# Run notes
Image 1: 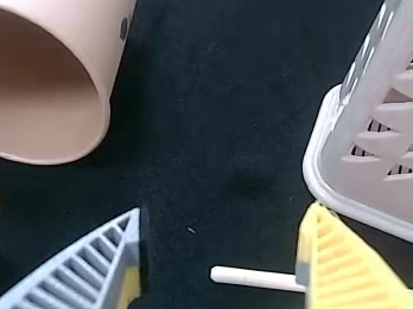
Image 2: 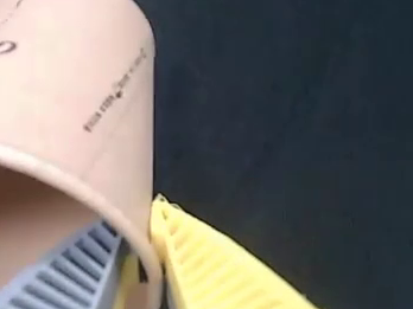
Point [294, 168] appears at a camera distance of 20.7 centimetres.
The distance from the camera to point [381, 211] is 21.3 centimetres.
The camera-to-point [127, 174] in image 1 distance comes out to 21.2 centimetres.
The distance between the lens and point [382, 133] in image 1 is 18.7 centimetres.
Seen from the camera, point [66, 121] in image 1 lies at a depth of 21.4 centimetres.
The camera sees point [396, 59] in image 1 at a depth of 16.6 centimetres.
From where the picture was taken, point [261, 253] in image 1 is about 20.3 centimetres away.
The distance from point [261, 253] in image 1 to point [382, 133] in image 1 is 6.1 centimetres.
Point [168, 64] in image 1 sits 24.8 centimetres from the camera.
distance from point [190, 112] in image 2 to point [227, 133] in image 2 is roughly 1.6 centimetres
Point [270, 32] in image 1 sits 27.1 centimetres from the camera.
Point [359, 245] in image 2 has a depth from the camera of 20.4 centimetres.
